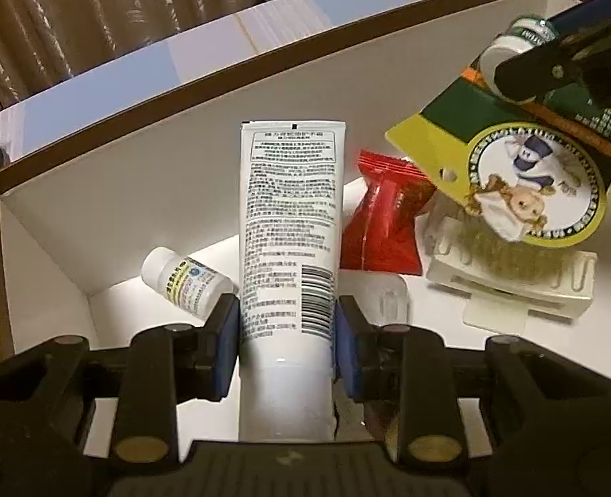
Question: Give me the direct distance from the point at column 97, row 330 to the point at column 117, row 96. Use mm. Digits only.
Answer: 214

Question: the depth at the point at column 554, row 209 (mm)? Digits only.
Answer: 178

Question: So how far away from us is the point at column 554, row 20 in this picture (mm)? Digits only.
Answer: 193

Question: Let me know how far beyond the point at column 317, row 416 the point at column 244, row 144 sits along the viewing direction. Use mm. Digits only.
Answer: 57

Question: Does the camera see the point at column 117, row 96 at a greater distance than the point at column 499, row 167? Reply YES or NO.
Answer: YES

